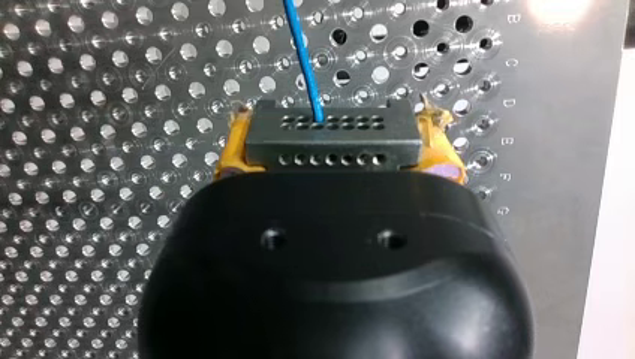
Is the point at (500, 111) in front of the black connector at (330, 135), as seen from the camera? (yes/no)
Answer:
No
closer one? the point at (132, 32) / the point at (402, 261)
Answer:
The point at (402, 261)
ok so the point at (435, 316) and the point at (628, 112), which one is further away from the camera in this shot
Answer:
The point at (628, 112)
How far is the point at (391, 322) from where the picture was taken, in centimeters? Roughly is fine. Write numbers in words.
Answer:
Seven centimetres
